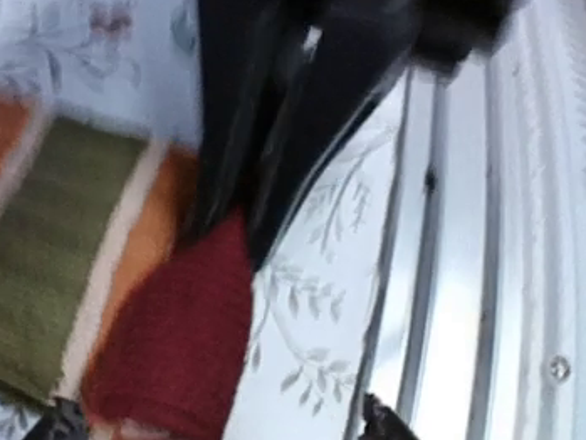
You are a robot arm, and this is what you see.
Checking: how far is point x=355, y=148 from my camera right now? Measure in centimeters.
21 cm

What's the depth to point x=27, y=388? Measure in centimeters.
13 cm

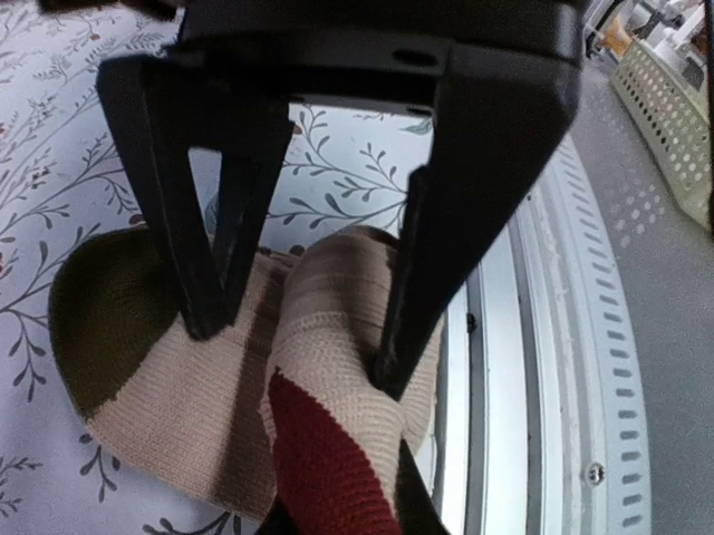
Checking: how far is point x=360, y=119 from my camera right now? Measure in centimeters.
20 cm

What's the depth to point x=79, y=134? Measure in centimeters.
15 cm

